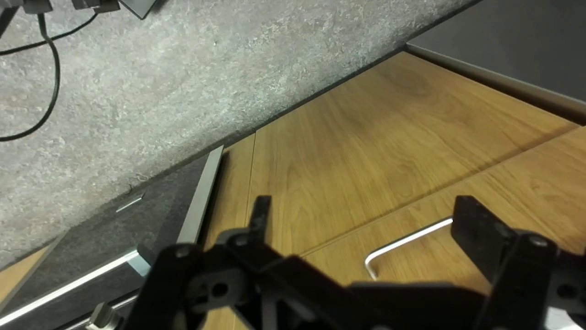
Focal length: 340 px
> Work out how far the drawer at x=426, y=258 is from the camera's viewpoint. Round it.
The camera is 32 cm from the drawer at x=426, y=258.
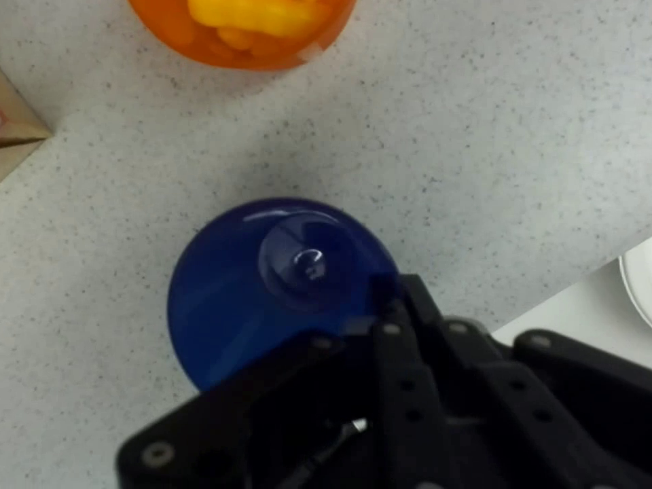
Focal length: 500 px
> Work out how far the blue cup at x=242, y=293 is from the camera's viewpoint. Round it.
The camera is 17 cm from the blue cup at x=242, y=293.
